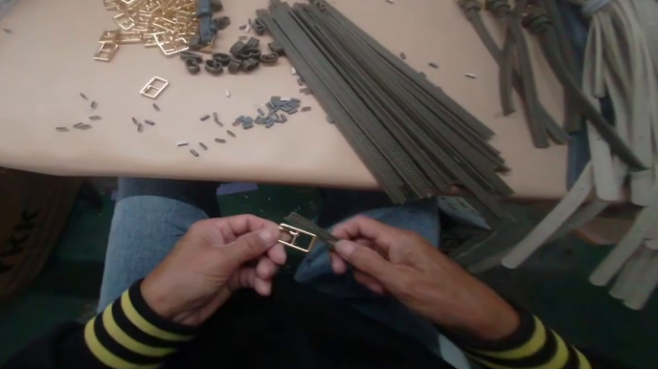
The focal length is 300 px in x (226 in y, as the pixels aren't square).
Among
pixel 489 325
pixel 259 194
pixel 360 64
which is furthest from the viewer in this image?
pixel 259 194

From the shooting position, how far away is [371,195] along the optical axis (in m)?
0.348

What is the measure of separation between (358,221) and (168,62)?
0.903 ft

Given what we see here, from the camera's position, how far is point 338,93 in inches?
11.85

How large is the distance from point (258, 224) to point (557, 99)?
35.3cm

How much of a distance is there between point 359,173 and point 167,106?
0.201 metres

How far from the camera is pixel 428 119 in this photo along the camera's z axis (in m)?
0.316

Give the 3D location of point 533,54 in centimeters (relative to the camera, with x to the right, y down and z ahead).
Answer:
(22.3, -19.5, 37.5)

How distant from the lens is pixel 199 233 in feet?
0.747

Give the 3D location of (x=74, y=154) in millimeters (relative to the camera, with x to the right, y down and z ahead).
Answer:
(-226, -29, 227)

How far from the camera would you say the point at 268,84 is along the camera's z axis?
0.291 metres

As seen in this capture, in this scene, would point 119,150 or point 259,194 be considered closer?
point 119,150

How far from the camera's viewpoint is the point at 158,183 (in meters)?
0.292

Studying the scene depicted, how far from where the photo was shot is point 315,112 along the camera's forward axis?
0.973ft

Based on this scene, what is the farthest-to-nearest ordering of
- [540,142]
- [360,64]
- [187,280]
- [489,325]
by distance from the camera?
[540,142] → [360,64] → [489,325] → [187,280]

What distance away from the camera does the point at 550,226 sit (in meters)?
0.345

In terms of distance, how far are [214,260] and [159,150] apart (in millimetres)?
135

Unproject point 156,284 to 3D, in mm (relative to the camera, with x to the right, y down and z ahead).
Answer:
(-109, 85, 194)

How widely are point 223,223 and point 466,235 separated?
0.798 metres

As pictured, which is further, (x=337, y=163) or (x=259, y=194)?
(x=259, y=194)

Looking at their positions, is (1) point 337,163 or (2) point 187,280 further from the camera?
(1) point 337,163

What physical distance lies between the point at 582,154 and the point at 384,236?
23.3 centimetres

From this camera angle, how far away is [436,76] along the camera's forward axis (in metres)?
0.338
